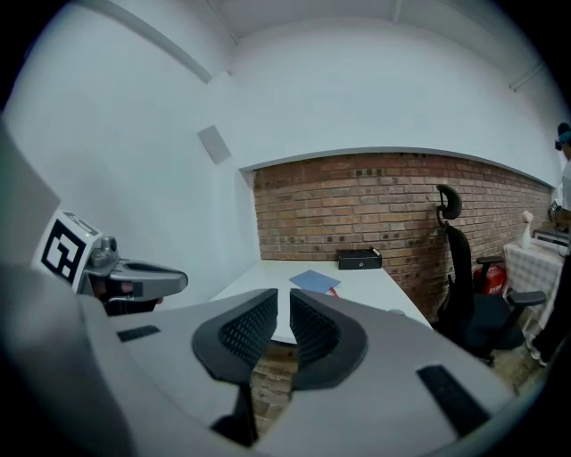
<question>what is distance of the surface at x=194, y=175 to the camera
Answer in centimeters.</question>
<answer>about 66.6 centimeters</answer>
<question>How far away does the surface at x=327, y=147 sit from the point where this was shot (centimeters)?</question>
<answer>about 66.1 centimeters</answer>
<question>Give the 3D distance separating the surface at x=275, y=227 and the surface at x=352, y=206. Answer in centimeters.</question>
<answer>about 53.7 centimeters</answer>
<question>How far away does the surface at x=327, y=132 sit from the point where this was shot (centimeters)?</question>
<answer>about 64.8 centimeters</answer>
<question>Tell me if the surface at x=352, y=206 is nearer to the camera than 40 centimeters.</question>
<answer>no</answer>
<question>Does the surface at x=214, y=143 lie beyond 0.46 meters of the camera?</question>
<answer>yes</answer>
